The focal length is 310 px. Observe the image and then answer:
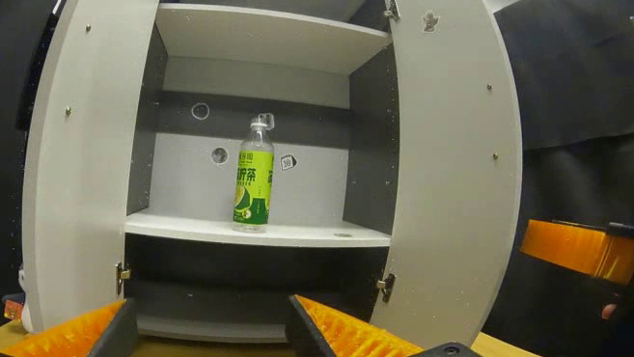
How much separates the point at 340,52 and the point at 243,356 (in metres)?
0.755

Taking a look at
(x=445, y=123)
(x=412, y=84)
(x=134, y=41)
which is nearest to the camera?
(x=134, y=41)

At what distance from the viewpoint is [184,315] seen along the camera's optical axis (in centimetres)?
45.3

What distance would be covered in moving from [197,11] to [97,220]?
0.449 meters

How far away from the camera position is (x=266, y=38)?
0.577 meters

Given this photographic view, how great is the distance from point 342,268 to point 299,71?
548mm

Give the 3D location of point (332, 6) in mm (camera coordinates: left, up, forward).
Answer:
(-73, 467, 652)

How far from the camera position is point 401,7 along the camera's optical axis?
49.0 centimetres

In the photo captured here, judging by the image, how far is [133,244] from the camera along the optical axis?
447mm

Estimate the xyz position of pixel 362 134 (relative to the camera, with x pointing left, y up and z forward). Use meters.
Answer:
(-0.108, 0.111, 0.702)

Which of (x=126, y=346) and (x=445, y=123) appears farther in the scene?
(x=445, y=123)

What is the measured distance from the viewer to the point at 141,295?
1.573 ft

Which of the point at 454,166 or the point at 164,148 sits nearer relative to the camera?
the point at 454,166

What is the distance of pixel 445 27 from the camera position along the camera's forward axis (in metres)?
0.387

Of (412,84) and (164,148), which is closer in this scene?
(412,84)

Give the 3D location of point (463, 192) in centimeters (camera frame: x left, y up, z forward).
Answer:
(-19.9, -2.2, 37.8)

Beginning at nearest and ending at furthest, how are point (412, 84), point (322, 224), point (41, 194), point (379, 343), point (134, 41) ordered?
1. point (379, 343)
2. point (41, 194)
3. point (134, 41)
4. point (412, 84)
5. point (322, 224)

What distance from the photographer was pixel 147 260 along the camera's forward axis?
599 mm

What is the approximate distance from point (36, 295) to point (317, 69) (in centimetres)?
76.8

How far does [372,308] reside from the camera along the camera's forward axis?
0.531 meters

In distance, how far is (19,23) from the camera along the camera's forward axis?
1.636ft

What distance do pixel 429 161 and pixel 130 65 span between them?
0.458 meters

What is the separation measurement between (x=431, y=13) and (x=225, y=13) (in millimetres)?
367
